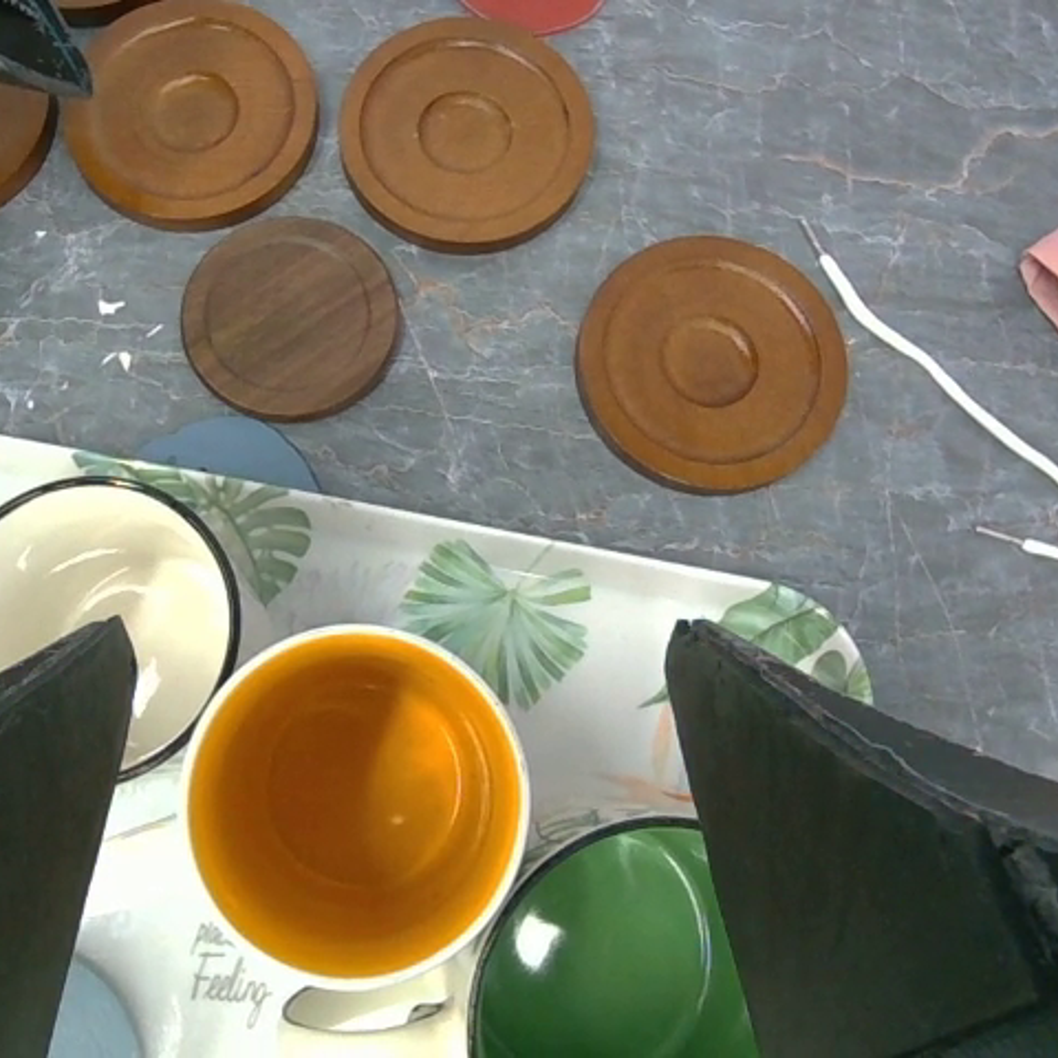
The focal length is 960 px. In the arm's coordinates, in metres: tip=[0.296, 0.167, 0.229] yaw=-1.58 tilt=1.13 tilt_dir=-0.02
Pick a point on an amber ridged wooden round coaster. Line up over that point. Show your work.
Amber ridged wooden round coaster: pixel (706, 351)
Spot straight below the gripper: (398, 711)
Error right in the picture ≈ 0.127 m
Error up in the picture ≈ 0.146 m
Picture right, in the arm's axes = (cos(yaw), sin(yaw)) = (cos(-1.58), sin(-1.58)) = (-0.009, -1.000)
Picture up, in the arm's axes = (-sin(yaw), cos(yaw)) = (1.000, -0.009)
Move = error right · picture right + error up · picture up = 0.127 · (-0.009, -1.000) + 0.146 · (1.000, -0.009) = (0.145, -0.128) m
Goal = tip + move = (0.296, 0.167) + (0.145, -0.128) = (0.441, 0.039) m
Distance to move = √(0.145² + (-0.128)²) = 0.193 m
Lined up before moving (within 0.02 m)? 0.193 ≥ 0.02, so no
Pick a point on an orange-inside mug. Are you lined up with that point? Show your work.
Orange-inside mug: pixel (355, 770)
Spot straight below the gripper: (398, 711)
Error right in the picture ≈ -0.015 m
Error up in the picture ≈ -0.020 m
Picture right, in the arm's axes = (cos(yaw), sin(yaw)) = (cos(-1.58), sin(-1.58)) = (-0.009, -1.000)
Picture up, in the arm's axes = (-sin(yaw), cos(yaw)) = (1.000, -0.009)
Move = error right · picture right + error up · picture up = -0.015 · (-0.009, -1.000) + (-0.020) · (1.000, -0.009) = (-0.020, 0.015) m
Goal = tip + move = (0.296, 0.167) + (-0.020, 0.015) = (0.276, 0.182) m
Distance to move = √((-0.020)² + 0.015²) = 0.025 m
Lined up (within 0.02 m)? 0.025 ≥ 0.02, so no
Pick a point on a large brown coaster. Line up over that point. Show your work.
Large brown coaster: pixel (292, 303)
Spot straight below the gripper: (398, 711)
Error right in the picture ≈ -0.044 m
Error up in the picture ≈ 0.167 m
Picture right, in the arm's axes = (cos(yaw), sin(yaw)) = (cos(-1.58), sin(-1.58)) = (-0.009, -1.000)
Picture up, in the arm's axes = (-sin(yaw), cos(yaw)) = (1.000, -0.009)
Move = error right · picture right + error up · picture up = -0.044 · (-0.009, -1.000) + 0.167 · (1.000, -0.009) = (0.167, 0.042) m
Goal = tip + move = (0.296, 0.167) + (0.167, 0.042) = (0.463, 0.209) m
Distance to move = √(0.167² + 0.042²) = 0.172 m
Lined up before moving (within 0.02 m)? 0.172 ≥ 0.02, so no
